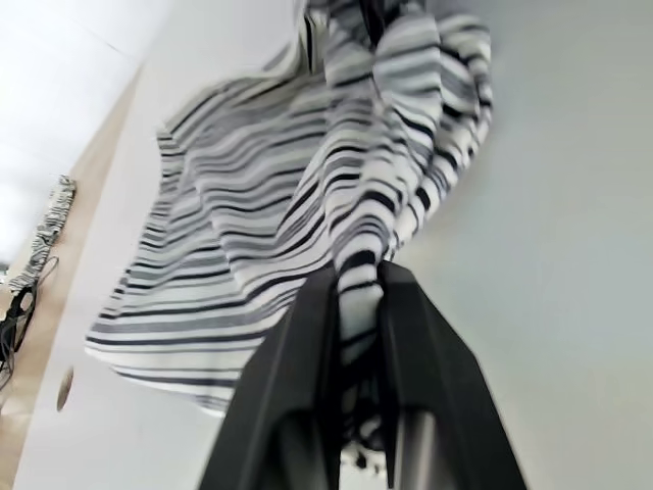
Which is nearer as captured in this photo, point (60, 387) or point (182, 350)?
point (182, 350)

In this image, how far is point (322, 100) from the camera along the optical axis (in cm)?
17.4

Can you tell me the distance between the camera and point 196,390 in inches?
6.23

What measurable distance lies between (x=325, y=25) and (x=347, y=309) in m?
0.168

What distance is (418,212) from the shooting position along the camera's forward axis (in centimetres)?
11.2

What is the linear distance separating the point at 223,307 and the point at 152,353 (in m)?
0.068

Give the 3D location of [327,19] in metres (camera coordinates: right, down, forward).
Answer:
(-0.007, -0.129, 0.165)

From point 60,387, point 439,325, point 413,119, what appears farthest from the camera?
point 60,387

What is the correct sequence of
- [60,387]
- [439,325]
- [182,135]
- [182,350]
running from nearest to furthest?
[439,325], [182,350], [182,135], [60,387]

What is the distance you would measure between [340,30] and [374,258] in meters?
0.145

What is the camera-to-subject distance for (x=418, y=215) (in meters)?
0.112

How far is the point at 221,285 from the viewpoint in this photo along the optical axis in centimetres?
17.1

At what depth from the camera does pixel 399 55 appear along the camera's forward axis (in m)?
0.128

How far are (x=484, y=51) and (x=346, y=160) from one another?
75mm

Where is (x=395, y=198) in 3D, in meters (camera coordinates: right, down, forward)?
(0.018, -0.020, 0.098)

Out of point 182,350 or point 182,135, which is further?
point 182,135

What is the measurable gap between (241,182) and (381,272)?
133mm

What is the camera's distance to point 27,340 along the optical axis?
0.530 meters

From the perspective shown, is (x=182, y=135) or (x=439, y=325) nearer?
(x=439, y=325)

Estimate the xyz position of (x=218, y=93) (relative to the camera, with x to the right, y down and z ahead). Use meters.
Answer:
(-0.087, -0.120, 0.222)

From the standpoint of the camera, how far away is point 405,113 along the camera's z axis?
117 millimetres

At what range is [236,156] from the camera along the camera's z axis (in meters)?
0.191

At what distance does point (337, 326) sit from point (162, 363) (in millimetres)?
162
